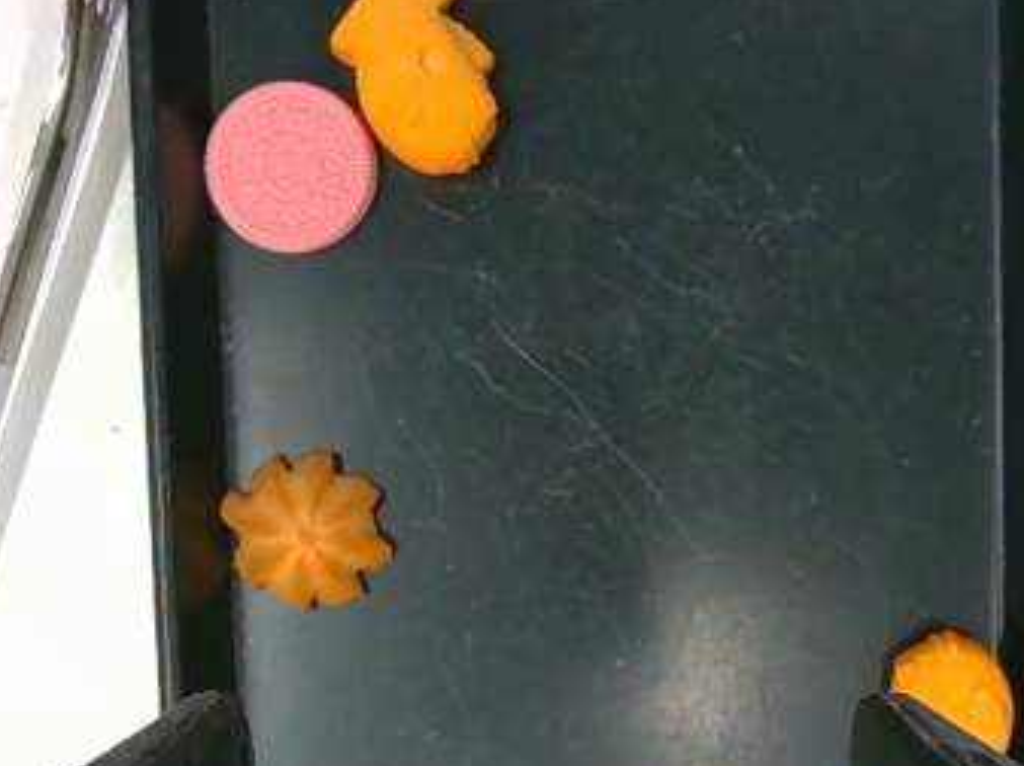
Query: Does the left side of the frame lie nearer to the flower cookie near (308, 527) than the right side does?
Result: yes
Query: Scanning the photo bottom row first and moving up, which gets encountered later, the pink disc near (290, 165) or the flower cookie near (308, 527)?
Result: the pink disc
